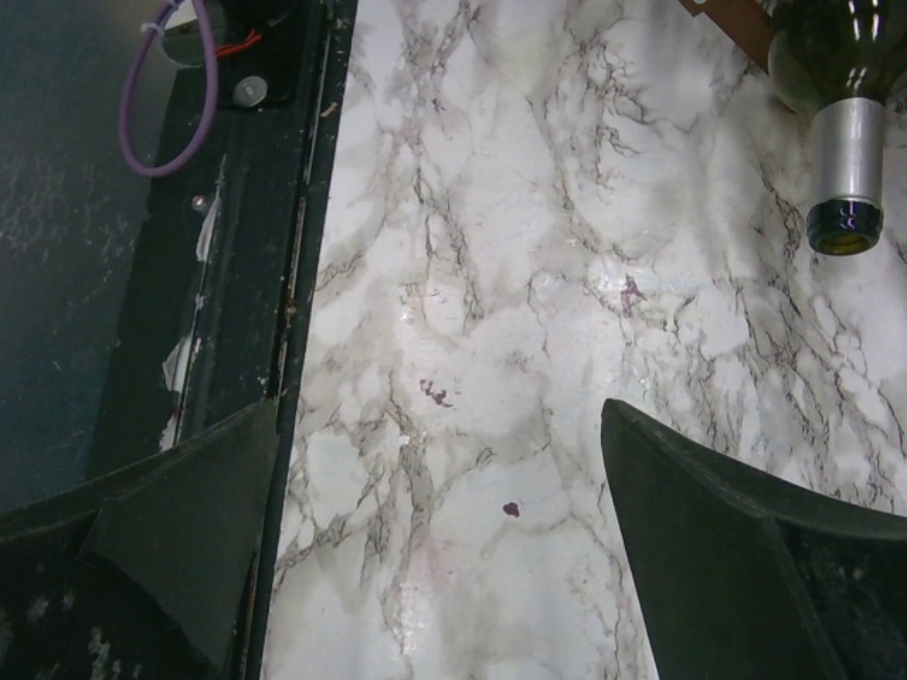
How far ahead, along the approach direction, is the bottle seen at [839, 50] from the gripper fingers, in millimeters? 195 mm or so.
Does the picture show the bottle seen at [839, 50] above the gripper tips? Yes.
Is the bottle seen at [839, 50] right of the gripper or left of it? From what I can see, right.
